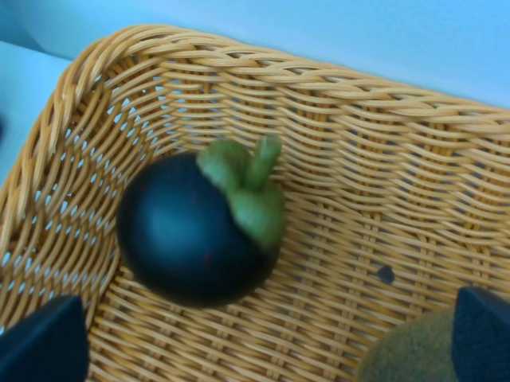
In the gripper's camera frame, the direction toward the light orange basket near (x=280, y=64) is up.
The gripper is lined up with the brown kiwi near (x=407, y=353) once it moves 4.6 cm right and 3.2 cm down.
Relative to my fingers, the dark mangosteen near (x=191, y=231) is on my left.
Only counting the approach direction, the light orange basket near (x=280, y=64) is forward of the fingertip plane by 9.1 cm.
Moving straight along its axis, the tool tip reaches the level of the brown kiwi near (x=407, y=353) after 2.2 cm.
